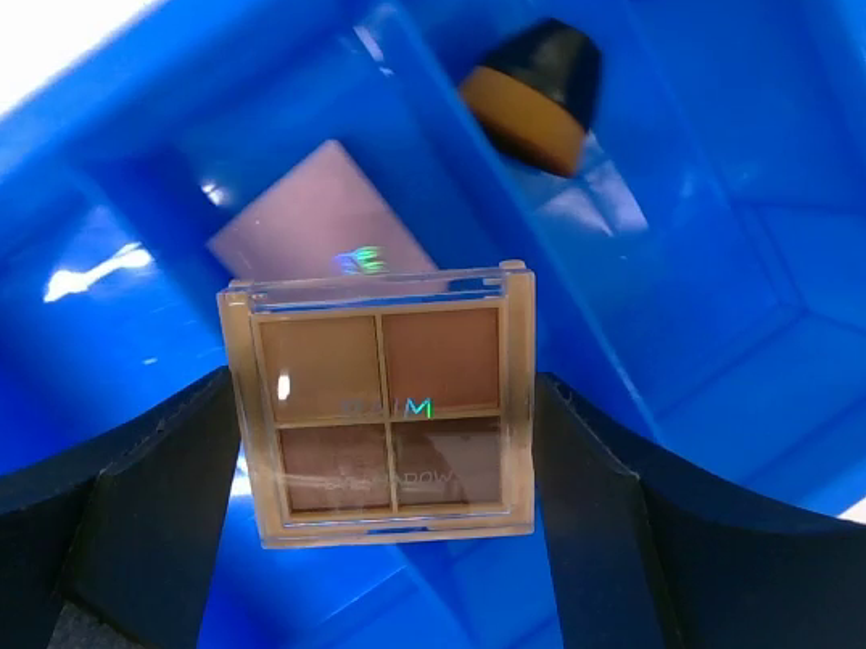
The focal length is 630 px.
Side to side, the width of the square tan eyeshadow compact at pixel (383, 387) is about 6.7 cm.
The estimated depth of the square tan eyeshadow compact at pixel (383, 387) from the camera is 14.3 cm.
